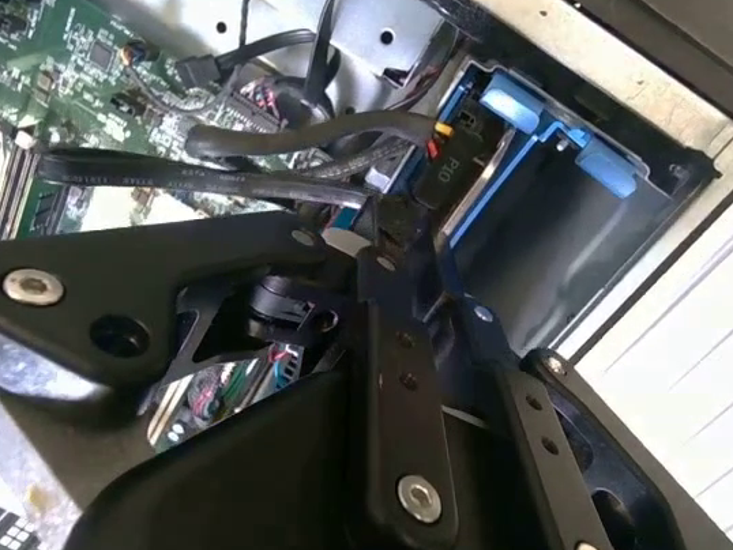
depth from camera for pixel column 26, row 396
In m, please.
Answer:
0.067
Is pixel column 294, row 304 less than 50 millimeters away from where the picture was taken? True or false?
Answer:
False.
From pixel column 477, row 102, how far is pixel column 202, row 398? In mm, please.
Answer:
211
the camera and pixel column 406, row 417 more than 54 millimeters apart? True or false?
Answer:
True.
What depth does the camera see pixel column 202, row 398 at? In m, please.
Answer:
0.284
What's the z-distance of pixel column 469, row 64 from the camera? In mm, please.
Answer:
139
